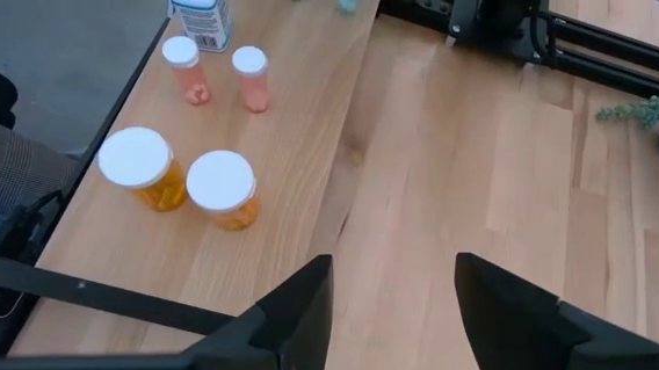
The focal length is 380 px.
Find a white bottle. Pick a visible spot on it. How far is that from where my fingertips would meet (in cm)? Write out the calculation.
Where the fingertips would meet: at (403, 268), depth ≈ 10.9 cm
White bottle: at (215, 22), depth ≈ 33.8 cm
Forward = object depth - fingertip depth = 33.8 - 10.9 = 22.9 cm
Right of the fingertips ≈ -14.9 cm
Down from the fingertips ≈ -18.4 cm
Total distance = √(forward² + right² + down²) = √(22.9² + (-14.9)² + (-18.4)²) = 32.9 cm
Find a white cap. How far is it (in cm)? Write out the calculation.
Position in the image: (135, 154)
Edge pixels: (111, 180), (158, 134)
Size in the image = √((158 - 111)² + (180 - 134)²) = 66 px
Physical size ≈ 4.2 cm
Depth = focal length × physical size / size in the image = 380 × 4.2 / 66 = 24.2 cm
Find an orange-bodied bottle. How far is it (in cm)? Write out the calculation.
Position in the image: (181, 52)
Edge pixels: (173, 37), (206, 103)
Size in the image = √((206 - 173)² + (103 - 37)²) = 74 px
Physical size ≈ 6.3 cm
Depth = focal length × physical size / size in the image = 380 × 6.3 / 74 = 32.4 cm
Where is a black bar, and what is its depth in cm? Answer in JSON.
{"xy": [21, 277], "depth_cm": 16.2}
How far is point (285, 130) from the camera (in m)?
0.358
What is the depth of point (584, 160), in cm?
45.1
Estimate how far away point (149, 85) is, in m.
0.349
